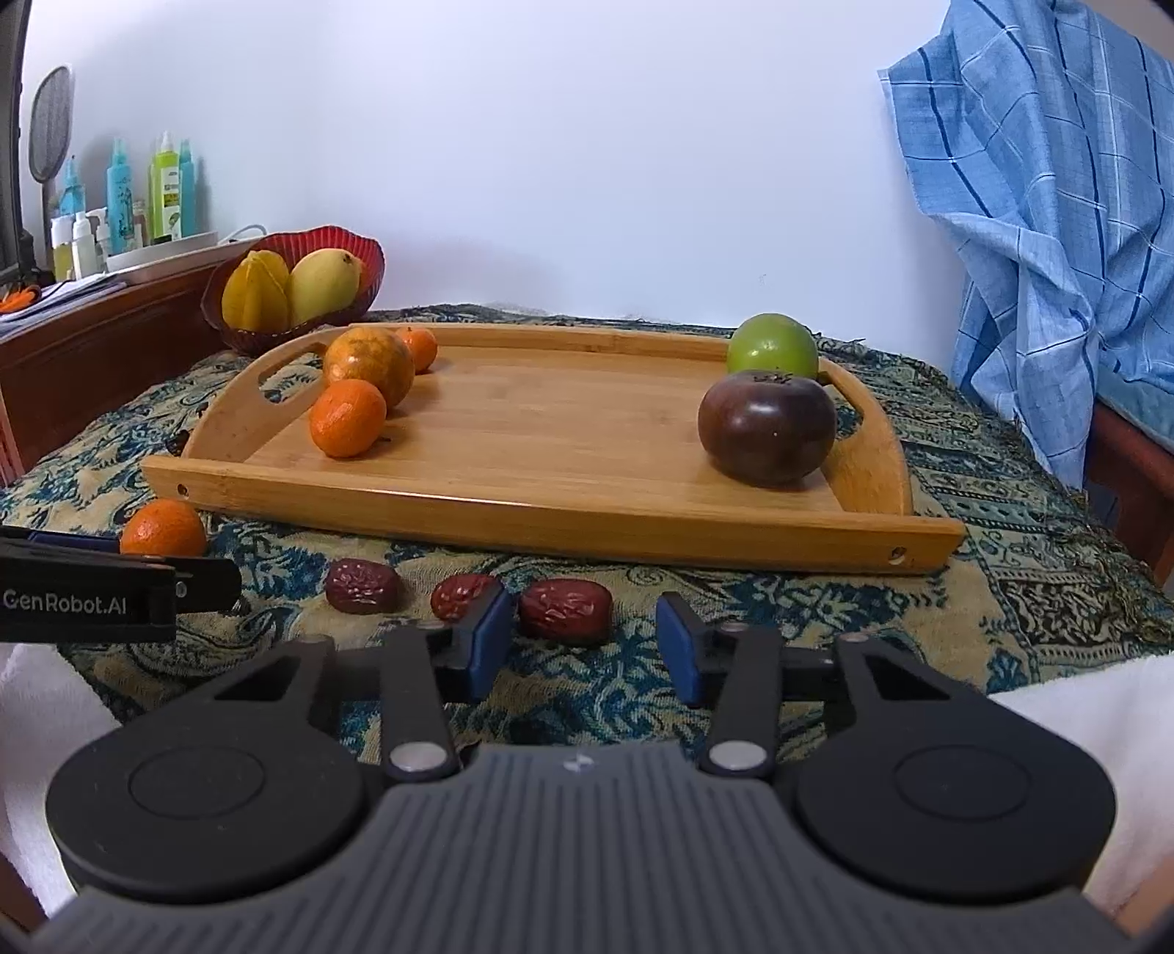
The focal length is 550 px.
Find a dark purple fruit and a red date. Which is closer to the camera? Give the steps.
Dark purple fruit: at (764, 425), depth: about 22.5 cm
Red date: at (564, 610), depth: about 16.6 cm
Comparison: 16.6 < 22.5
Answer: red date
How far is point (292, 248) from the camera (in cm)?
58.9
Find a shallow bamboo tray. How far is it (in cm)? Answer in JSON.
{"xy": [536, 439], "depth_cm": 28.0}
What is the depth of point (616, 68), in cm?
56.0
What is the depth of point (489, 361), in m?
0.388
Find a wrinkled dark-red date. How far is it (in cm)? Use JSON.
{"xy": [356, 584], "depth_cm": 17.4}
